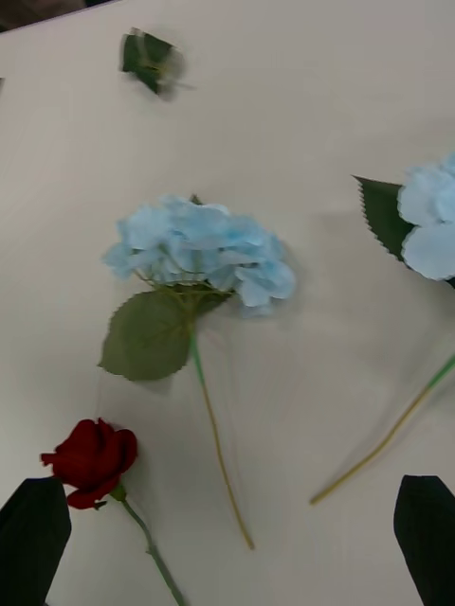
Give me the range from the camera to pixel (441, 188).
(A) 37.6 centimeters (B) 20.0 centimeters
(B) 20.0 centimeters

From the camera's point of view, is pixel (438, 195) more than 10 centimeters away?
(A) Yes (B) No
(A) Yes

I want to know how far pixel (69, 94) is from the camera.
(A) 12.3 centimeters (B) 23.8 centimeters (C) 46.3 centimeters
(C) 46.3 centimeters

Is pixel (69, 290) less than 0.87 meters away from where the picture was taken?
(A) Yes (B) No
(A) Yes

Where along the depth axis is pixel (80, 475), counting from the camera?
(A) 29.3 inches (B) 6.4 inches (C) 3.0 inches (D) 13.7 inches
(D) 13.7 inches

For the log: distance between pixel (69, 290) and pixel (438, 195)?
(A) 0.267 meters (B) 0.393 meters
(B) 0.393 meters

